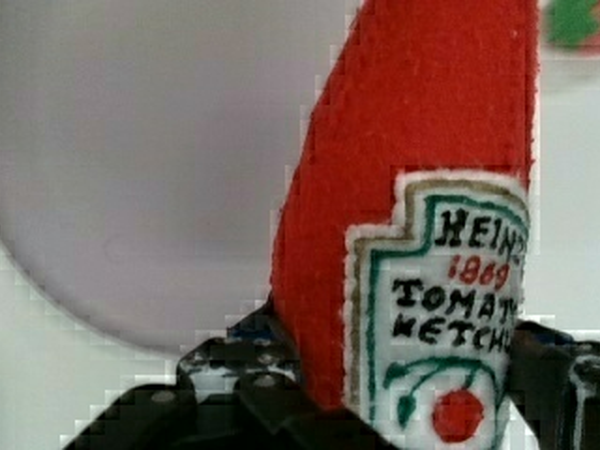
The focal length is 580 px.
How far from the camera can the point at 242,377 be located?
112mm

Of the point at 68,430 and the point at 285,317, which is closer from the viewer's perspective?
the point at 285,317

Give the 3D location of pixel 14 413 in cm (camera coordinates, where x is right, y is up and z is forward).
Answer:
(-14.3, -9.4, 28.5)

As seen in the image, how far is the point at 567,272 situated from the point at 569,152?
56 mm

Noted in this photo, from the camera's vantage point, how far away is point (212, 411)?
108mm

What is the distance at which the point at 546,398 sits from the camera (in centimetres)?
13.4

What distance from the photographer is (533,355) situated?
5.41 inches

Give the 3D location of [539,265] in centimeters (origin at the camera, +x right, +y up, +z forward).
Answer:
(11.1, -1.9, 27.7)

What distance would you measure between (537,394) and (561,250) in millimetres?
157

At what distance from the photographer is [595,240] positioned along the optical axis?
0.276m

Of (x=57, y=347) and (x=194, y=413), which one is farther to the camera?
(x=57, y=347)

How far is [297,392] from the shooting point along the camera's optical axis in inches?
4.23

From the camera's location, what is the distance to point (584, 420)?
11.9cm

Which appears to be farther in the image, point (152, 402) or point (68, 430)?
point (68, 430)

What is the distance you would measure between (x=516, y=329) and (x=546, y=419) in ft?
0.077

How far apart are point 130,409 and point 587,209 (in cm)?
24.3

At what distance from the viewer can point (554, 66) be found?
0.277 metres

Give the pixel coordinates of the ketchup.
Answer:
(419,188)
